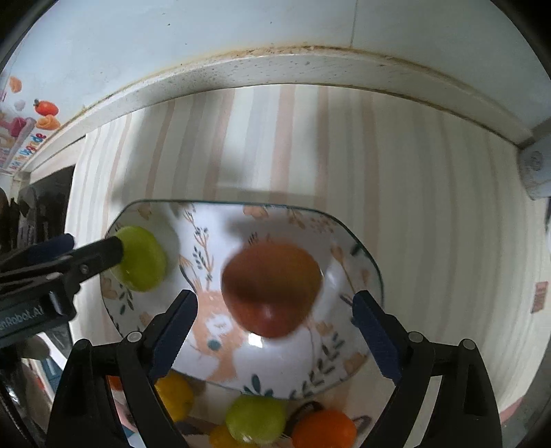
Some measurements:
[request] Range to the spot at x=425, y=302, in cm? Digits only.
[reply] 15.3
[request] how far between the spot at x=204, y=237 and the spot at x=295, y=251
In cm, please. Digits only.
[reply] 9.5
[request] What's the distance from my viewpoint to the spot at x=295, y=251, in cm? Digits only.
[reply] 11.7
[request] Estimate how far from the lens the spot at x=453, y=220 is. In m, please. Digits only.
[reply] 0.153
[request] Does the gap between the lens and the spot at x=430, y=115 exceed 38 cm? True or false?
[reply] false
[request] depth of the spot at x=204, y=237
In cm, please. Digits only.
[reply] 17.8
